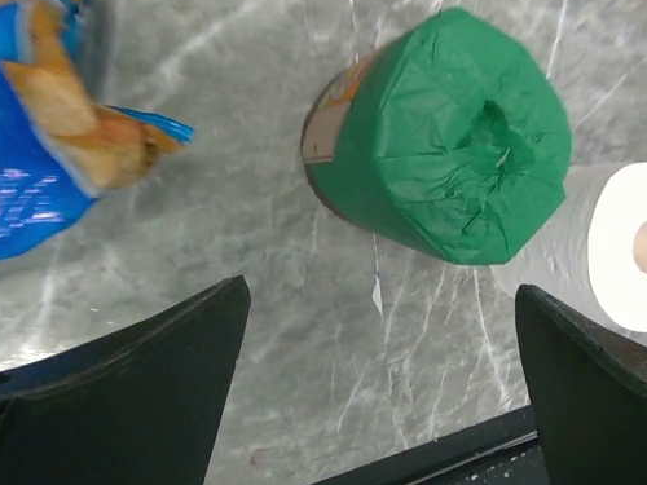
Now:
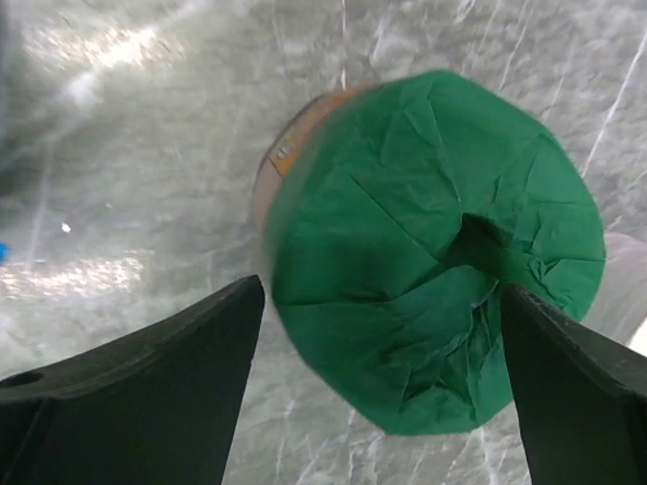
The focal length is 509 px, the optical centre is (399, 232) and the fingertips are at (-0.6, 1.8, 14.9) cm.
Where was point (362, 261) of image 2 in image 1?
[430, 124]
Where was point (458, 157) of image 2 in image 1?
[477, 59]
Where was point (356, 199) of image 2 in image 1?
[423, 82]
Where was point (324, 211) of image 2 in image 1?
[403, 91]
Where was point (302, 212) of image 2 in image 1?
[388, 94]
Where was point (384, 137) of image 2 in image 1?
[434, 43]
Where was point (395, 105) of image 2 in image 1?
[436, 26]
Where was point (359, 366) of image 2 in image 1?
[433, 199]
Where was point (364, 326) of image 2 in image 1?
[434, 169]
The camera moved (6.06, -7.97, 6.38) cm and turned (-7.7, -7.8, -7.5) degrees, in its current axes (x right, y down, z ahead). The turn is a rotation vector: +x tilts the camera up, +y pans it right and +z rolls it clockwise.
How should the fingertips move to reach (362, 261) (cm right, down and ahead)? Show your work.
Match in image 1: (430, 124)
Lens distortion: small
Without the rotation = (430, 124) rotated by (7.7, 7.8, 7.5) degrees = (523, 57)
Shift in y = 57 - 261 = -204 px
Pixels from centre = 57 - 232 = -175 px
Depth = (focal length * move down - pixels from centre * move ahead) / shift = (509 * (-7.97) - (-175) * 6.38) / (-204) = (-4056.73 - (-1116.5)) / (-204) = -2940.23 / (-204) = 14.4 cm
Right of the camera = (x - centre x) * depth / focal length = (362 - 399) * 14.4 / 509 = -1.0 cm
Down from the camera = (y - centre y) * depth / focal length = (261 - 232) * 14.4 / 509 = 0.8 cm
From the fingertips = (right, down, depth) - fingertips = (-1.0, 0.8, 14.4) - (-0.6, 1.8, 14.9) = (-0.4, -1.0, -0.5) cm
Would closing now pinch that exact spot? yes
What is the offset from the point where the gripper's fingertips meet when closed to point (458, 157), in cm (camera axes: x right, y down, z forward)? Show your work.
Match in image 1: (477, 59)
Lens distortion: small
Without the rotation = (477, 59) rotated by (7.7, 7.8, 7.5) degrees = (586, -11)
Shift in y = -11 - 157 = -168 px
Pixels from centre = -11 - 232 = -243 px
Depth = (focal length * move down - pixels from centre * move ahead) / shift = (509 * (-7.97) - (-243) * 6.38) / (-168) = (-4056.73 - (-1550.34)) / (-168) = -2506.39 / (-168) = 14.9 cm
Right of the camera = (x - centre x) * depth / focal length = (458 - 399) * 14.9 / 509 = 1.7 cm
Down from the camera = (y - centre y) * depth / focal length = (157 - 232) * 14.9 / 509 = -2.2 cm
From the fingertips = (right, down, depth) - fingertips = (1.7, -2.2, 14.9) - (-0.6, 1.8, 14.9) = (2.3, -4.0, 0.0) cm
Would closing now pinch that exact spot? no
